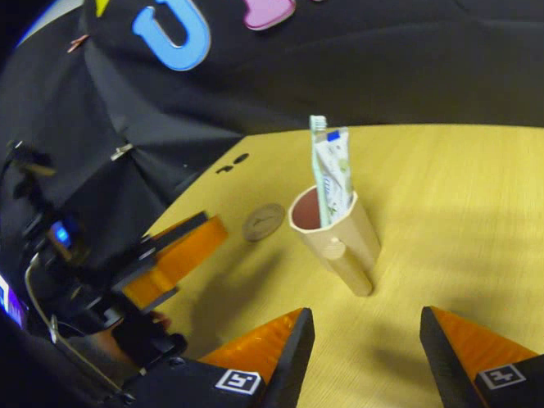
Estimate the distance from the camera to the spot at pixel x=309, y=212. Answer: about 11.5 inches
Estimate the distance from the camera to the spot at pixel x=500, y=299. Answer: about 6.3 inches
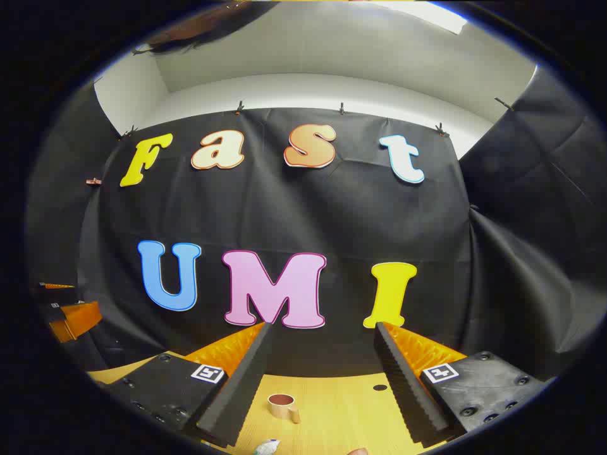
Estimate the distance from the camera to the spot at pixel x=398, y=169. Answer: about 28.7 inches
Estimate the distance from the camera to the spot at pixel x=327, y=226. Answer: about 26.6 inches
